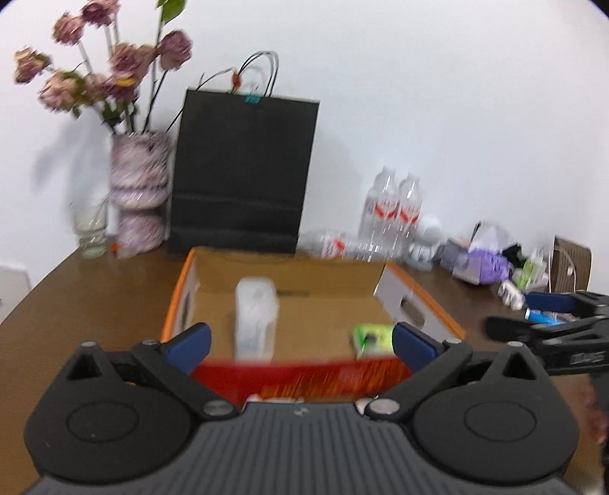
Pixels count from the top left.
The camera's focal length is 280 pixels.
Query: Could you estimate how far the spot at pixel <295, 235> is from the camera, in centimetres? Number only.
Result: 56.3
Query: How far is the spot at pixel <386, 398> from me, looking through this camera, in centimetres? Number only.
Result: 6.4
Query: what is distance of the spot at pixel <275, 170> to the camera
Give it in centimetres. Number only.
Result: 50.9
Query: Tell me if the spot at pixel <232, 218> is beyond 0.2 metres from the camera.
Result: yes
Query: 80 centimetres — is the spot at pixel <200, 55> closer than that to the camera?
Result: yes
